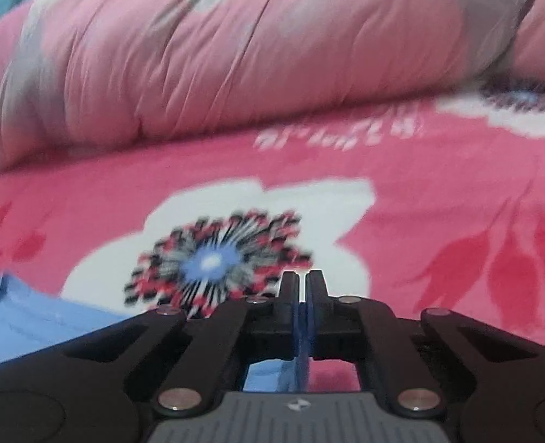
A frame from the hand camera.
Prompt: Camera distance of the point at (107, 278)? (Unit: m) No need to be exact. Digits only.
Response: 0.31

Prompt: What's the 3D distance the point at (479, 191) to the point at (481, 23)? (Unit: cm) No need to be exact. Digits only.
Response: 23

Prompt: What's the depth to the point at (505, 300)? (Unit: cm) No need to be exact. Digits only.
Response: 21

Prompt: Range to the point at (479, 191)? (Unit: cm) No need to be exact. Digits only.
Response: 30

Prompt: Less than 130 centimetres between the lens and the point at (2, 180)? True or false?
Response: True.

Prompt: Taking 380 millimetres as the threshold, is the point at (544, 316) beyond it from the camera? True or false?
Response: False.

